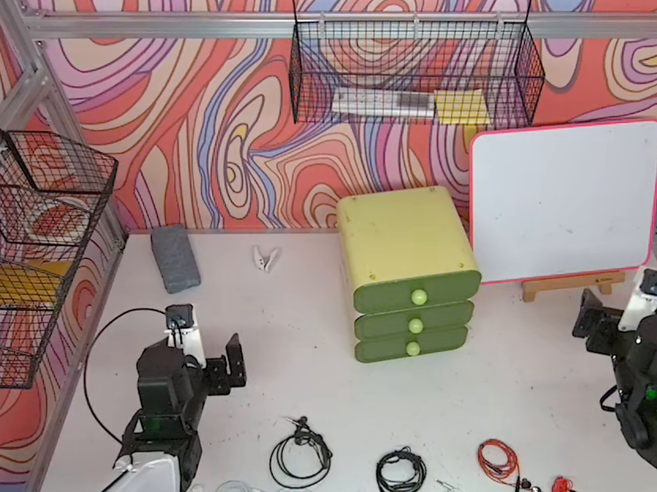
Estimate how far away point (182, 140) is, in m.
1.096
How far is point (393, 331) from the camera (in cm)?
93.9
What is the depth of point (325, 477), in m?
0.890
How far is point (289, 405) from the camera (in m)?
0.979
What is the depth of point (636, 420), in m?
0.677
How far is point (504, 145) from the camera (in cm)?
98.2
